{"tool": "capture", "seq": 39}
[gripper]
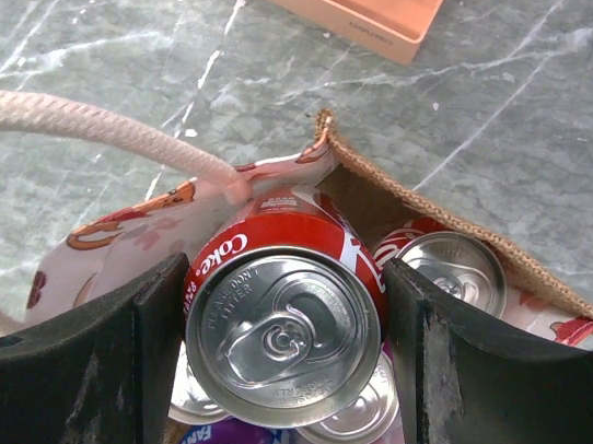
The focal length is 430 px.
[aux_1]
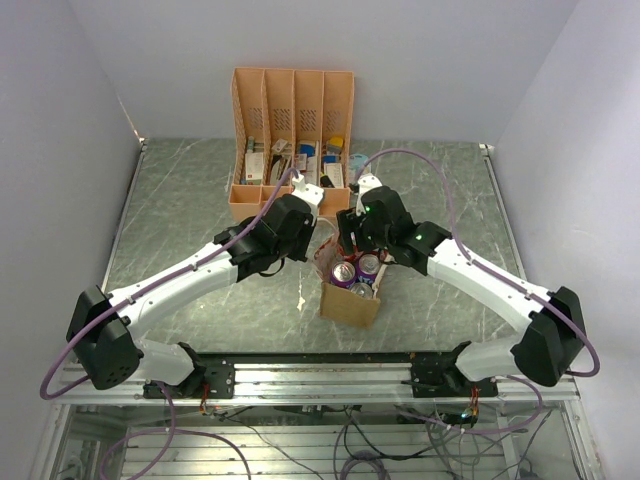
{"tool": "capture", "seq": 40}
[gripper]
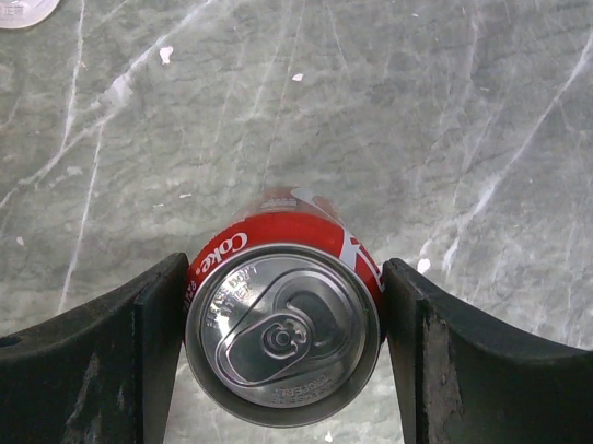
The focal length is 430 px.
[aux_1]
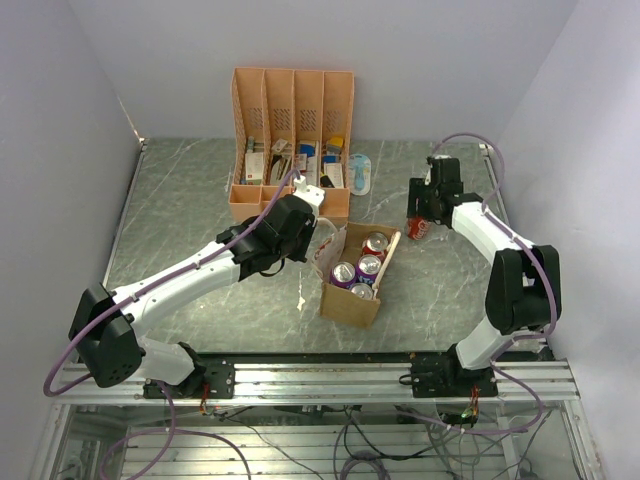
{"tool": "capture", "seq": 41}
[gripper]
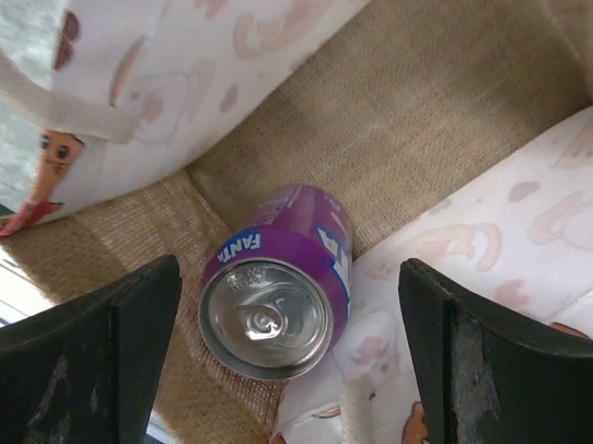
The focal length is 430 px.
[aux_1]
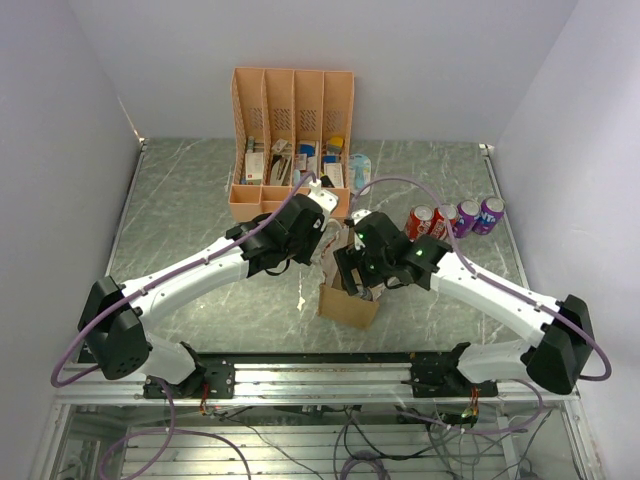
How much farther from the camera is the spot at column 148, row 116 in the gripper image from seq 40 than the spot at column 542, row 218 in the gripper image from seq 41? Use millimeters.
66
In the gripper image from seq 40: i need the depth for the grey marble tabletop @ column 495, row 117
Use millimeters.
246
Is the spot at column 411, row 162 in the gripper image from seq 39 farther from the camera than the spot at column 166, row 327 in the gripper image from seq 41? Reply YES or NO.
YES
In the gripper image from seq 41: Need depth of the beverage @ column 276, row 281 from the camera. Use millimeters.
165
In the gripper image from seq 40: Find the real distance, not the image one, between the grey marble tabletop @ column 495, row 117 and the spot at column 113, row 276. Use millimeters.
245
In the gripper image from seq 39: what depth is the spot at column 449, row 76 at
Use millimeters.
299
